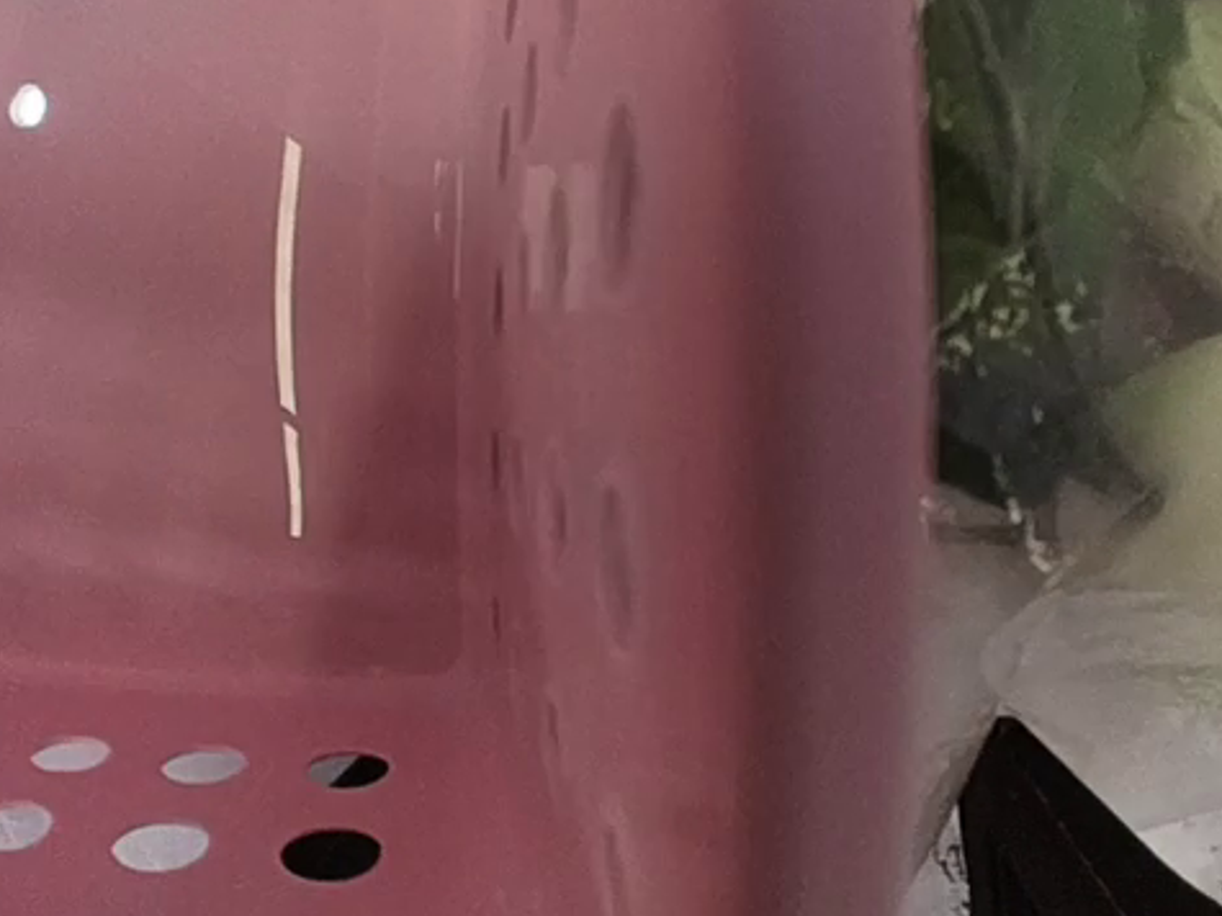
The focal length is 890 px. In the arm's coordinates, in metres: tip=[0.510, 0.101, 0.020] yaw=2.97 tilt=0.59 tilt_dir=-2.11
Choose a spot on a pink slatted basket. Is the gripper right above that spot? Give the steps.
Pink slatted basket: at (402, 217)
Going straight down, the gripper lands at: (677, 761)
Error right in the image ≈ -0.032 m
Error up in the image ≈ 0.066 m
Image right, in the arm's axes = (cos(yaw), sin(yaw)) = (cos(2.97), sin(2.97)) = (-0.985, 0.171)
Image up, in the arm's axes = (-sin(yaw), cos(yaw)) = (-0.171, -0.985)
Move = error right × image right + error up × image up = -0.032 × (-0.985, 0.171) + 0.066 × (-0.171, -0.985) = (0.020, -0.070) m
Goal = tip + move = (0.510, 0.101) + (0.020, -0.070) = (0.530, 0.031) m
Length of the move = √(0.020² + (-0.070)²) = 0.073 m
Lined up (within 0.02 m)? 0.073 ≥ 0.02, so no
